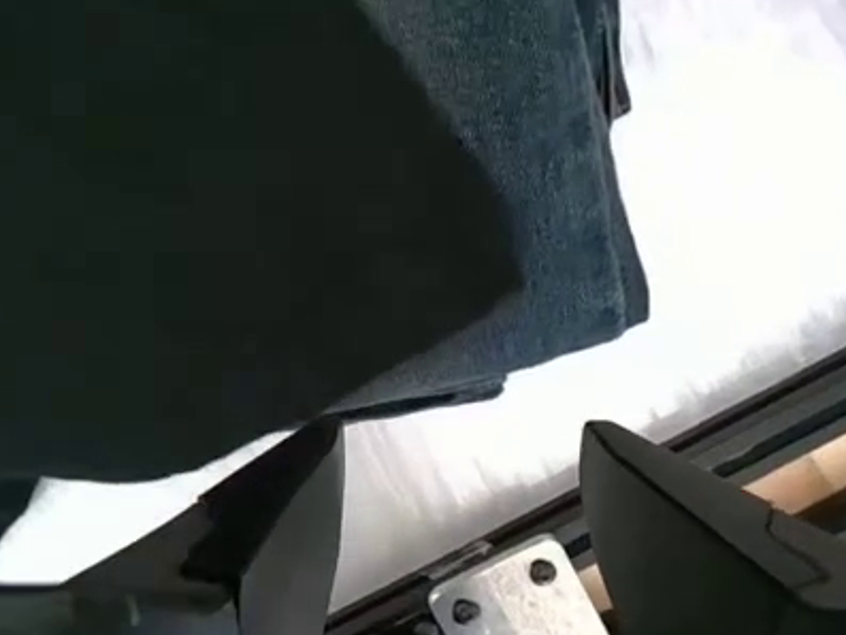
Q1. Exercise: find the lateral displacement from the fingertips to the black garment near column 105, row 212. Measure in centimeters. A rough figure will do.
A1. Seen from the wrist camera, the black garment near column 105, row 212 is offset from the fingertips by 8 centimetres left.

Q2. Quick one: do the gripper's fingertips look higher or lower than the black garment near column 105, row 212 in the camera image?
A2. In the camera image, the gripper's fingertips appear lower than the black garment near column 105, row 212.

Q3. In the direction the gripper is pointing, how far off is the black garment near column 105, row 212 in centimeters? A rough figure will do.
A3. To be level with the black garment near column 105, row 212, the gripper must still advance 6 centimetres.

